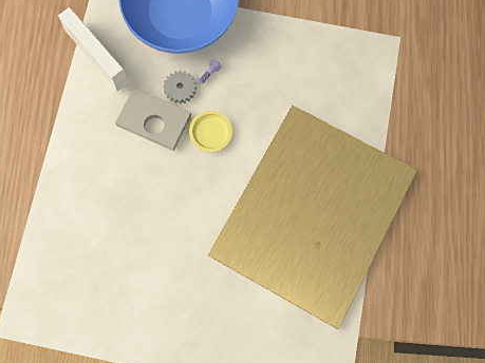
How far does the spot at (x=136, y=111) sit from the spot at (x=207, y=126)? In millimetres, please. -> 90 millimetres
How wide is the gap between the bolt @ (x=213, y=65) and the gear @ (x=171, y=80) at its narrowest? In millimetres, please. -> 4 millimetres
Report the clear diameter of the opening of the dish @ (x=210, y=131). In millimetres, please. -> 45 millimetres
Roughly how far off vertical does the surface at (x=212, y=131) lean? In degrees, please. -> 90 deg
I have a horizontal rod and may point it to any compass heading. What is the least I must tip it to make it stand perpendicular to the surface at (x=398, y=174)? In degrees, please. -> 90 deg
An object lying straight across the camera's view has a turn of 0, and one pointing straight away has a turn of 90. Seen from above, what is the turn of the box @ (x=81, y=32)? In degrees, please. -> 49 deg
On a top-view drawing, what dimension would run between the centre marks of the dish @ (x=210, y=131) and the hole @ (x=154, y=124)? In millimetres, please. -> 70 millimetres
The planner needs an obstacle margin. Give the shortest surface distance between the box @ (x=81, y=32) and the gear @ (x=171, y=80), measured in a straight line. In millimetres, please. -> 46 millimetres
